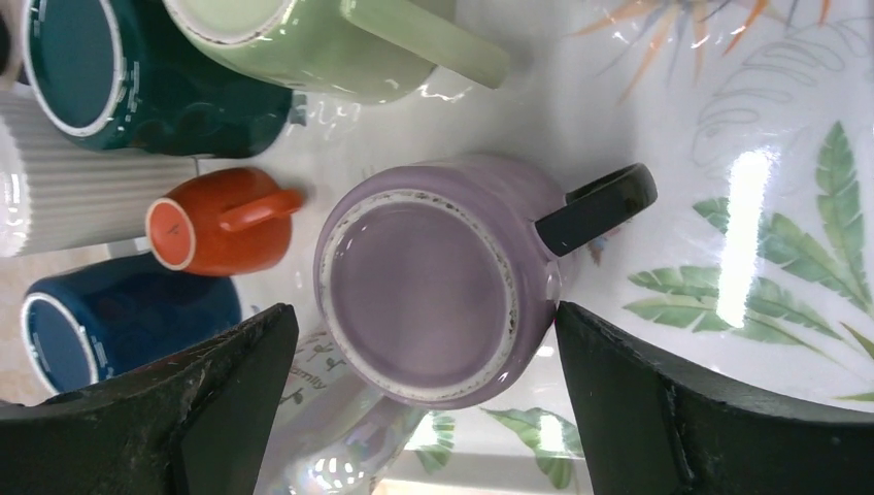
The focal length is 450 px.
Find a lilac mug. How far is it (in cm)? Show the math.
Location: (454, 234)
Endpoints: (376, 174), (554, 311)
Apparent size = √((554 - 376)² + (311 - 174)²) = 225 px
Real size ≈ 7.0 cm
Distance from the camera = focal length · real size / apparent size = 450 · 7.0 / 225 = 14.0 cm
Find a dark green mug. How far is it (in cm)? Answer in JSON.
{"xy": [132, 90], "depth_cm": 17.8}
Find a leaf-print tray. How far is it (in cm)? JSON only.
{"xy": [714, 90], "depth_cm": 17.3}
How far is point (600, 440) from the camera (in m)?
0.112
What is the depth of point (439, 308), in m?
0.140
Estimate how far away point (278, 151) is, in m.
0.258
